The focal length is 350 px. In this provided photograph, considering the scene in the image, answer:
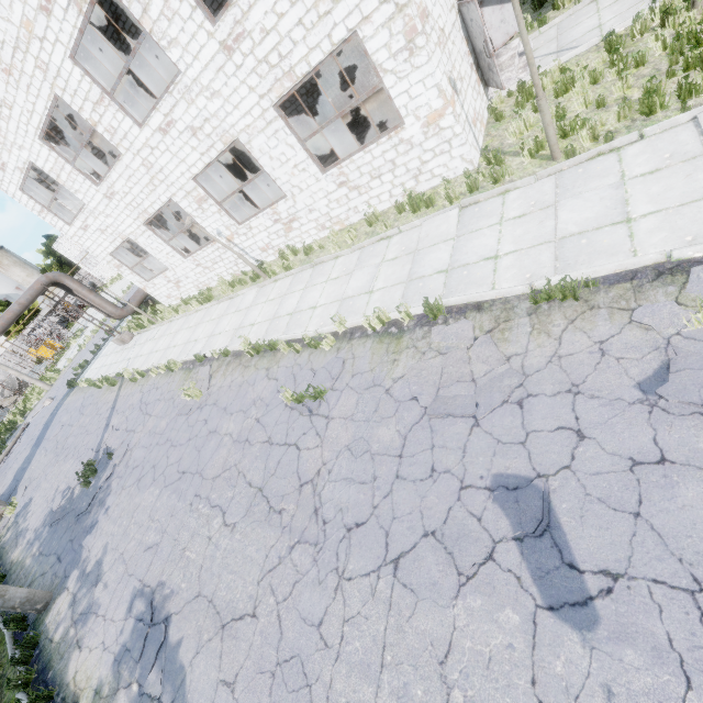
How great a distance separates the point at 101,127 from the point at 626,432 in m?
15.7

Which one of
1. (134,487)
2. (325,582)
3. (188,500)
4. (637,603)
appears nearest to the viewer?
(637,603)

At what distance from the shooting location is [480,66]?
33.1 ft

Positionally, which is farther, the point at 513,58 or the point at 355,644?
the point at 513,58

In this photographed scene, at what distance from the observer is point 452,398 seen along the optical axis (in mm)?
5520

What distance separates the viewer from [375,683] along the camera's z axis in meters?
4.00

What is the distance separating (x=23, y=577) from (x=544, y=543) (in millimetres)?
15738

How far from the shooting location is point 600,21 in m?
9.45

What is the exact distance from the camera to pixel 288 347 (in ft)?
30.9

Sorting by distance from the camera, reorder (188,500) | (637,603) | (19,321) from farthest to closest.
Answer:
1. (19,321)
2. (188,500)
3. (637,603)

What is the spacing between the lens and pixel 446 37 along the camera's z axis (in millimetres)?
8312

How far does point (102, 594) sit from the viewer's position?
820 cm

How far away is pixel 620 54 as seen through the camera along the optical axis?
761 cm

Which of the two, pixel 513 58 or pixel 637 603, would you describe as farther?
pixel 513 58

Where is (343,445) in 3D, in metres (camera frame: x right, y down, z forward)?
(-0.15, 1.70, 6.35)

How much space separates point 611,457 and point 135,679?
27.5 ft

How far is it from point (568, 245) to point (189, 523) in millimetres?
9294

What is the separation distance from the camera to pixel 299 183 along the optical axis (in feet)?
36.0

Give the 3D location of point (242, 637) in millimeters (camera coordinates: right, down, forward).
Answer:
(-1666, 4363, 5359)

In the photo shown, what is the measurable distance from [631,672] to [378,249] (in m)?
8.79

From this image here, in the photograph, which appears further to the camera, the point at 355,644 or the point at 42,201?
the point at 42,201

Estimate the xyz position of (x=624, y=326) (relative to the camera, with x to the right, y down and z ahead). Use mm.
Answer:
(3558, -322, 4582)

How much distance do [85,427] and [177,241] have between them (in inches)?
456
